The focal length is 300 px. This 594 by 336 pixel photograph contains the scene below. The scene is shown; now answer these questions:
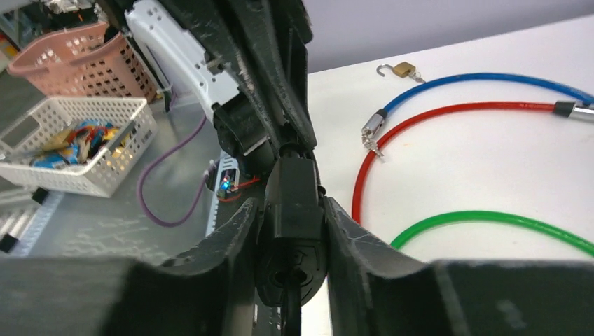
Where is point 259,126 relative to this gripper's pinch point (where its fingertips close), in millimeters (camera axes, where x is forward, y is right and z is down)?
(286, -50, -78)

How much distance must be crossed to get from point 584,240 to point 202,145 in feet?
1.989

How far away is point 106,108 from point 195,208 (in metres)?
0.374

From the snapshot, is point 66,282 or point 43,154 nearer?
point 66,282

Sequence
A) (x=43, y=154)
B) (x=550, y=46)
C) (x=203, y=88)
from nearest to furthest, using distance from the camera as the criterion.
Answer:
(x=203, y=88)
(x=550, y=46)
(x=43, y=154)

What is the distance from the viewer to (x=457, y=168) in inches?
17.95

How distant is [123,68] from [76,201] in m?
0.314

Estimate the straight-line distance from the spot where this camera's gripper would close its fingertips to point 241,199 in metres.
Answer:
0.358

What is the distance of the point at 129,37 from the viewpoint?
2.093ft

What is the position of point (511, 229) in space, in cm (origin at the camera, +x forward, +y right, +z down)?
(37.9, 27.3, 7.6)

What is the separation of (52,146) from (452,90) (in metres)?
0.830

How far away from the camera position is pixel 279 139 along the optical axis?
170mm

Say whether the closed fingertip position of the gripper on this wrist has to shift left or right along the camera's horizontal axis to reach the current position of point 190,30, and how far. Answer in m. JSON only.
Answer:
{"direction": "left", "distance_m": 0.053}

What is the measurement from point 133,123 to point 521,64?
2.516 ft

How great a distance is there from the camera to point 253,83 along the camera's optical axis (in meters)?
0.163

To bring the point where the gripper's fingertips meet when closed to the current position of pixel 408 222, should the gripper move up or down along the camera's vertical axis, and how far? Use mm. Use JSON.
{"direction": "down", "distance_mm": 57}

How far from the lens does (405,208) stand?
43.2 centimetres

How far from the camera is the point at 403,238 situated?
396mm

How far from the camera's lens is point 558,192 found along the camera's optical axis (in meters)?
0.398

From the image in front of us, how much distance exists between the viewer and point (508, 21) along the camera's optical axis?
67.1 cm

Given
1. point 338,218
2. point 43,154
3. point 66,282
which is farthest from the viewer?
point 43,154

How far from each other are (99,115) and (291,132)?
71.5 centimetres

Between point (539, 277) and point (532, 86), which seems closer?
point (539, 277)

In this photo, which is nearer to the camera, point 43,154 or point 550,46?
point 550,46

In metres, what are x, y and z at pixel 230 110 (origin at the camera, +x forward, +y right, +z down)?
(0.423, -0.091, -0.081)

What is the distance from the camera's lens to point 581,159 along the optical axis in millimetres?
422

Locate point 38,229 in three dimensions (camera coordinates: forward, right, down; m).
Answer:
(0.560, -0.479, 0.112)
